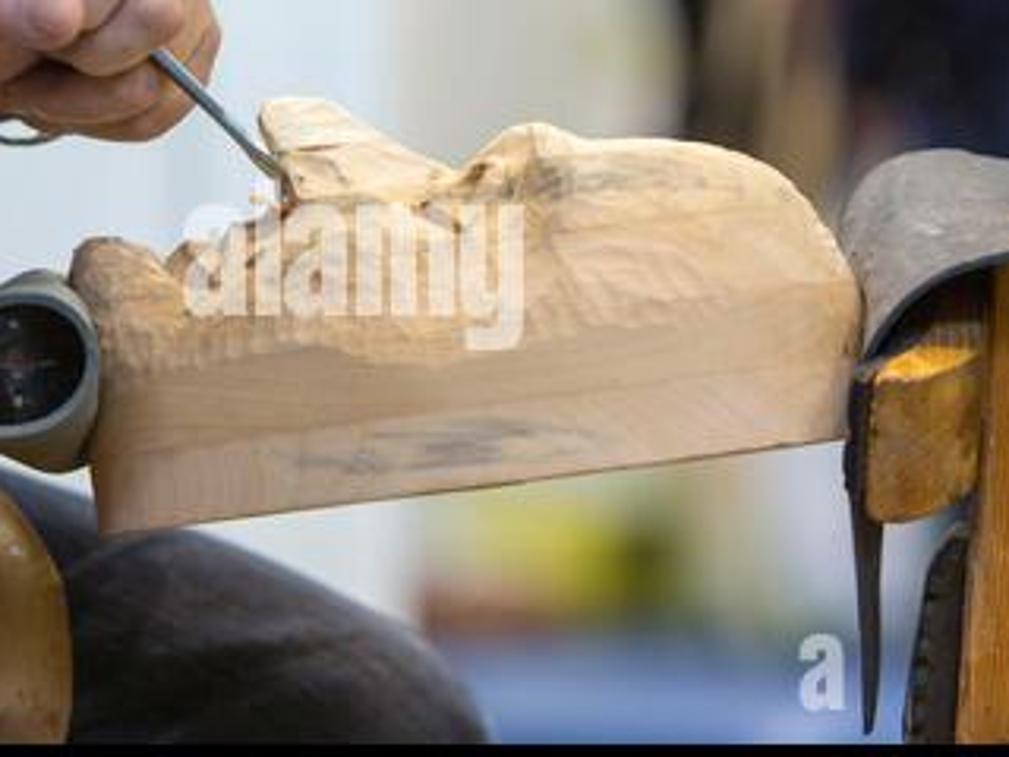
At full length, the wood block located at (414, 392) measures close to 271mm.
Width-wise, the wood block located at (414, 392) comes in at 115mm.
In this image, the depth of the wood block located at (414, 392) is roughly 1071mm.
